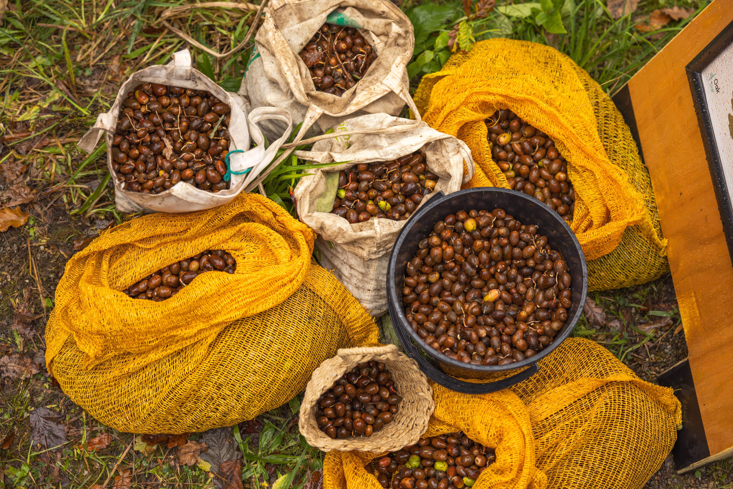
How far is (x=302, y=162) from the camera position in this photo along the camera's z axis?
264 centimetres

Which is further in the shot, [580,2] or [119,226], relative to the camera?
[580,2]

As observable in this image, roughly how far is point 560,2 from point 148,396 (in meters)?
3.32

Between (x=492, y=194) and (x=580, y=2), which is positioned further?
(x=580, y=2)

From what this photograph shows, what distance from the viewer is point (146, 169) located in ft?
7.62

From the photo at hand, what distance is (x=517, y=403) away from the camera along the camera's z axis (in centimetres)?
228

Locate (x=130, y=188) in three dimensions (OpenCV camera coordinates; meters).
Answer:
(-1.16, -0.27, 2.29)

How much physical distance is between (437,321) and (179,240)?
1.38 meters

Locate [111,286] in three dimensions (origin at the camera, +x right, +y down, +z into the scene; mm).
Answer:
(-1257, 205, 2297)

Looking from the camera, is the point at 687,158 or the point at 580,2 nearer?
the point at 687,158

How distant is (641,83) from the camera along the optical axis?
2.74m

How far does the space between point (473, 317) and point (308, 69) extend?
1624 millimetres

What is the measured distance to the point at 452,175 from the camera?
7.82ft

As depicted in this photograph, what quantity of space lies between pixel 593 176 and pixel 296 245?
5.35 feet

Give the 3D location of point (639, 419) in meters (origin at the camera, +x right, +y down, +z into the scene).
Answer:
(1.37, 0.87, 2.33)

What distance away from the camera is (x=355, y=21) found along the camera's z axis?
2689mm

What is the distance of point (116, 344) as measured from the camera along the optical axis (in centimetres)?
221

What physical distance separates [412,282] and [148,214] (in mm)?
1544

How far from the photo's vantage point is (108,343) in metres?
2.21

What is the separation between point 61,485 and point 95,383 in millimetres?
779

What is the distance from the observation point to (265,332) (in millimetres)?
2295
